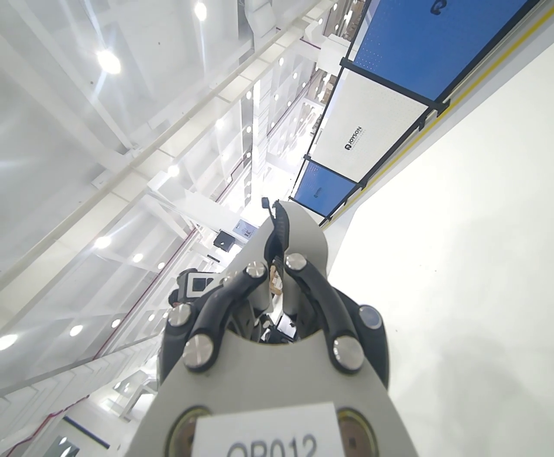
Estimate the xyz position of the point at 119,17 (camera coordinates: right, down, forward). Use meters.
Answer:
(-2.267, -2.847, 2.677)

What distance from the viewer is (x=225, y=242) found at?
4.573 meters

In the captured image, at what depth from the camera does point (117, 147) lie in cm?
344.4

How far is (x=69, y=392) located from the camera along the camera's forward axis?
11.806 ft

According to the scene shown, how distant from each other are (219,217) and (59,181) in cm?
257.1

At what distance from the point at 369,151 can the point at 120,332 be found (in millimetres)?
6873

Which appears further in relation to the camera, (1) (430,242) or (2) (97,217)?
(2) (97,217)

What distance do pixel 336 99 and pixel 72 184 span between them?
13.639 feet

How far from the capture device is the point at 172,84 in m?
3.770

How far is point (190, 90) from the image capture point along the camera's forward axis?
4.128 meters

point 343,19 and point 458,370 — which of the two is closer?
point 458,370

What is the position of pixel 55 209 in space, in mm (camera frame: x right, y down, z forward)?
(-3521, -161, 2990)

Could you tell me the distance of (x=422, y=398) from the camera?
18.1 centimetres

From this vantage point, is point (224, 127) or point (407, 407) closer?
point (407, 407)

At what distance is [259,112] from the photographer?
561.0cm

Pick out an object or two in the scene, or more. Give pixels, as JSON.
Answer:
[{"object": "black zip tie", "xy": [271, 215]}]

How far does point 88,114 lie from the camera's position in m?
2.888

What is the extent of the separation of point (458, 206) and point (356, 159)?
278.2 centimetres
